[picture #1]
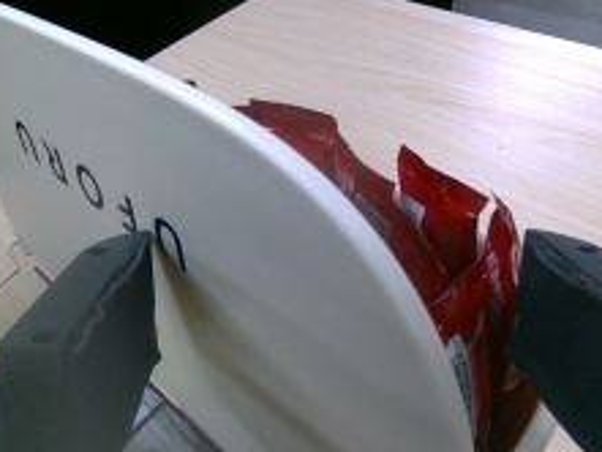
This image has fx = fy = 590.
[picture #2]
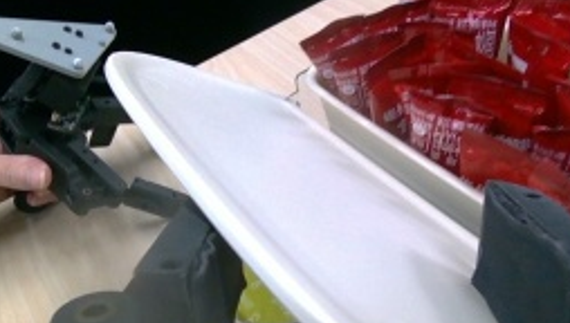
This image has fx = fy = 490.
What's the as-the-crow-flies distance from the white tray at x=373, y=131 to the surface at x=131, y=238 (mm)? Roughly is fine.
About 251 mm
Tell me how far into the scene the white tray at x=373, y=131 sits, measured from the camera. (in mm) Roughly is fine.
About 165 mm
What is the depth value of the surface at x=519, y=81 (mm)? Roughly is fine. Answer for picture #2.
About 137 mm
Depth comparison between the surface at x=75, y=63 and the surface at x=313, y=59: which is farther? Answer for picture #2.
The surface at x=75, y=63
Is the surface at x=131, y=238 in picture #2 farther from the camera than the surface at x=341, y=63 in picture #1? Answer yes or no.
No
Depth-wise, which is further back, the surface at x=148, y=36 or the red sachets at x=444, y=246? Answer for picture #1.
The surface at x=148, y=36
